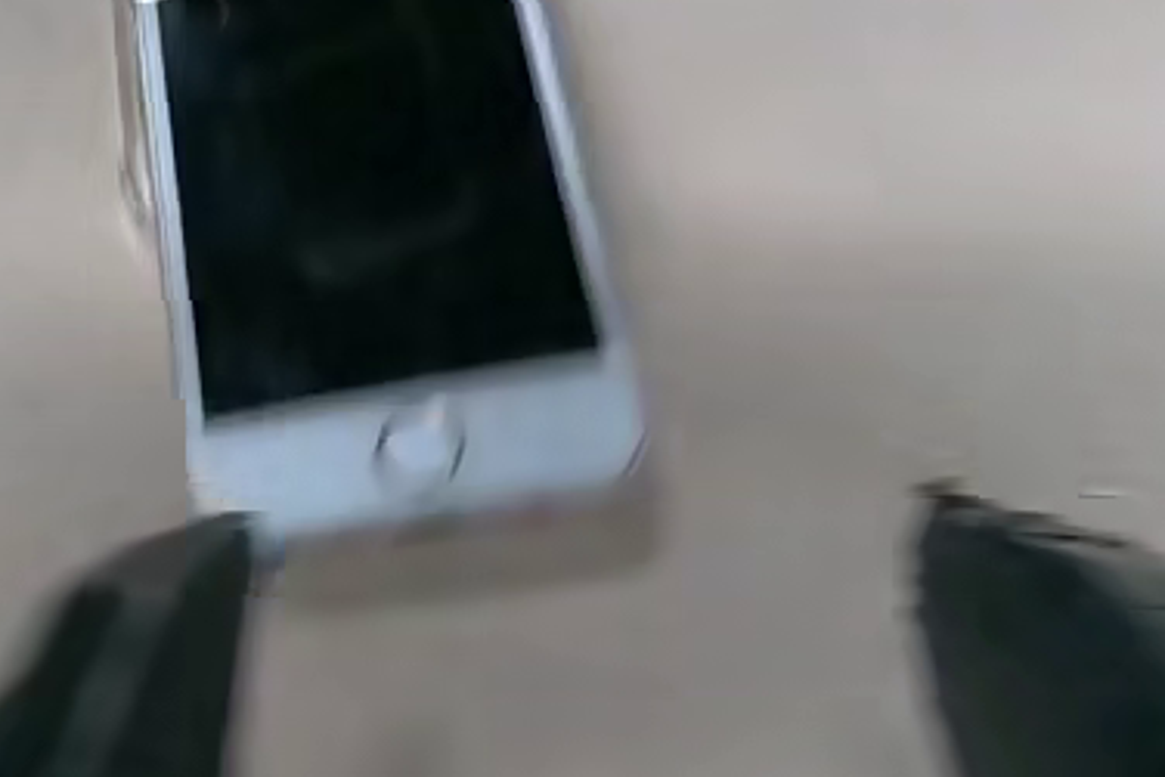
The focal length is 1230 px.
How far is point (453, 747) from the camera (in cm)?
14.9
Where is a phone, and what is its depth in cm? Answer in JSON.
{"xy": [370, 208], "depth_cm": 16.3}
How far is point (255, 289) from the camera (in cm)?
15.8
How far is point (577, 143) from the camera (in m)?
0.179
